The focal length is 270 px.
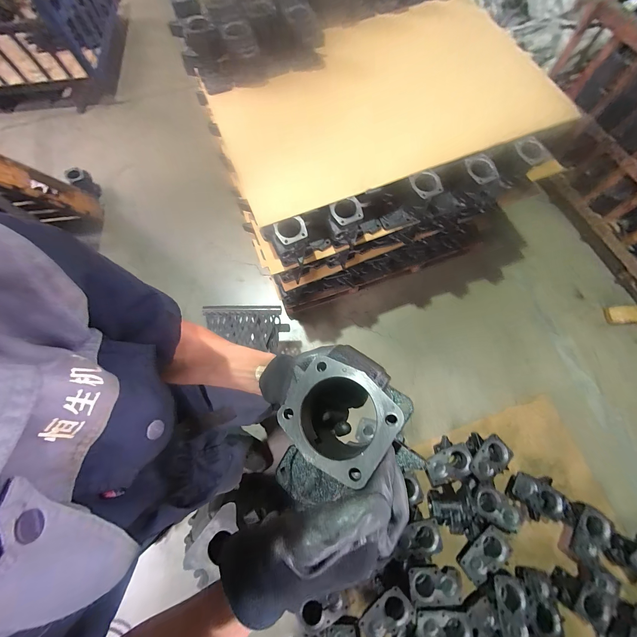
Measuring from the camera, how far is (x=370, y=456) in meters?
0.229

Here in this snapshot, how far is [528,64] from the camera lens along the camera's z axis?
1160 millimetres

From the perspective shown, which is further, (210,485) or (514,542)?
(514,542)

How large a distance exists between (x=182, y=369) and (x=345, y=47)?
1.354 m

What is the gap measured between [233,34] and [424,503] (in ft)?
6.027

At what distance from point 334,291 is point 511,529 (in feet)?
3.827

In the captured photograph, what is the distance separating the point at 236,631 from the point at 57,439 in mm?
185

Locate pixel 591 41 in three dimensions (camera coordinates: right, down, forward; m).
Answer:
(1.462, -1.485, 1.431)

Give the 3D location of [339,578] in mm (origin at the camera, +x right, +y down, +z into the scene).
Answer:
(14, 180, 185)

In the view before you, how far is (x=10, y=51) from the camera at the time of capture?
161.3cm

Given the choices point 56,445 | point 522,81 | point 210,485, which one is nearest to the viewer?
point 56,445

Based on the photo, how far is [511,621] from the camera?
90.0 centimetres

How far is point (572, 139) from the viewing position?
1281 mm

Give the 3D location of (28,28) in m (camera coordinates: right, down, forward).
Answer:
(-1.665, -1.665, 1.533)

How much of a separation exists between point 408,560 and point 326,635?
0.372 meters

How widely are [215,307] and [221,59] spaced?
0.875 m

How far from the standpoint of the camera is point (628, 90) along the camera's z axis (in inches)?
42.93

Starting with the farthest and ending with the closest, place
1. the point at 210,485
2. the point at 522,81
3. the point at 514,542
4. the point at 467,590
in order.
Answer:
1. the point at 522,81
2. the point at 514,542
3. the point at 467,590
4. the point at 210,485

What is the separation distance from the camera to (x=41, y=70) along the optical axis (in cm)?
167.5

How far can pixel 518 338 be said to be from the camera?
4.394ft

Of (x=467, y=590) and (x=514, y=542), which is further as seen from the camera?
(x=514, y=542)

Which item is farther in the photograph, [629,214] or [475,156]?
[629,214]

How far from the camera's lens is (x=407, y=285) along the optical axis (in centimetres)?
138.6
